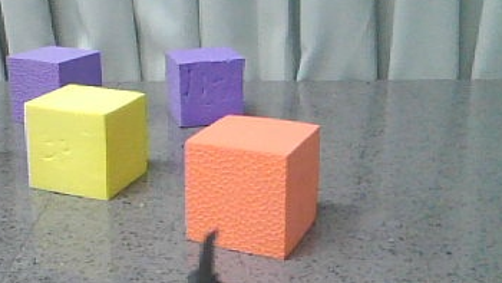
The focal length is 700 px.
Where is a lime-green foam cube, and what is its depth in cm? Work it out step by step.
Position in the image: (85, 130)
Opposite edges: (27, 142), (147, 142)
Size in pixels = 147 - 27 = 120 px
Actual size: about 8.2 cm
Distance = focal length * actual size / size in pixels = 700 * 8.2 / 120 = 47.8 cm
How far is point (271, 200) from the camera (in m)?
0.371
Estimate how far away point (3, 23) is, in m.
0.787
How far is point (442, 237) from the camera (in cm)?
40.4
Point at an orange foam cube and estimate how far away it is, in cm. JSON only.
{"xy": [251, 165], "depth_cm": 37.1}
